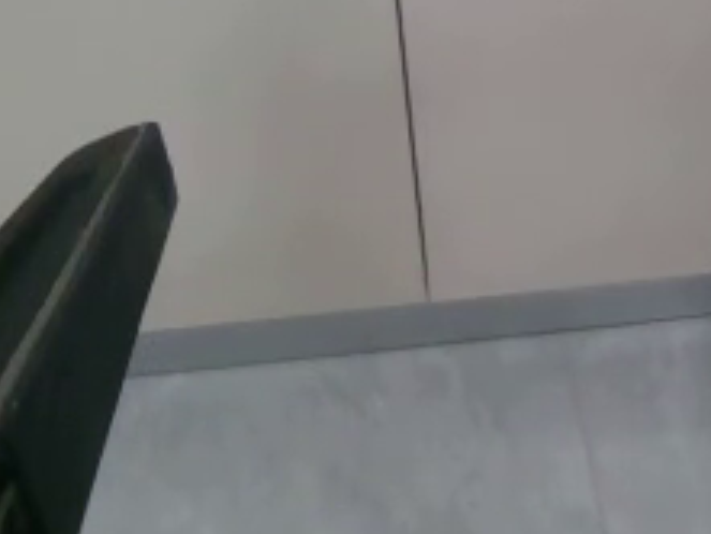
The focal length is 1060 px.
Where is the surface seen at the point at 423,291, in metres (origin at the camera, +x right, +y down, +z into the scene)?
(0.058, 0.019, 0.869)

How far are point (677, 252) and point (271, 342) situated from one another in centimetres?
38.8

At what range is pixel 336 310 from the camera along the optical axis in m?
0.880

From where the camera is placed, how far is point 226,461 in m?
0.952

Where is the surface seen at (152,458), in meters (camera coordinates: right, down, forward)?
(-0.174, 0.166, 0.961)

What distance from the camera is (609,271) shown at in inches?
33.93

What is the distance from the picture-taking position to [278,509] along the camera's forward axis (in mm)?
912

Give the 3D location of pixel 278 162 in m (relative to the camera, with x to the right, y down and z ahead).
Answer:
(-0.053, -0.076, 0.762)

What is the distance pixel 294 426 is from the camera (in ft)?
3.173

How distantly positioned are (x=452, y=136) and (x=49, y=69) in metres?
0.273

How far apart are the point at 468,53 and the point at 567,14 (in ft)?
0.235

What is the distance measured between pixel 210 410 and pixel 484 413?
0.250 m

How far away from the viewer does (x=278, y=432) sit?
0.964 meters

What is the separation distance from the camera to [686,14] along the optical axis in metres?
0.679

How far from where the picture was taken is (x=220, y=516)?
91.4 centimetres

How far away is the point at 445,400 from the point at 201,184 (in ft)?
1.068

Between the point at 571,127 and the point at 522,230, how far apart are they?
0.108 meters

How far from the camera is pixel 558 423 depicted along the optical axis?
0.929 meters
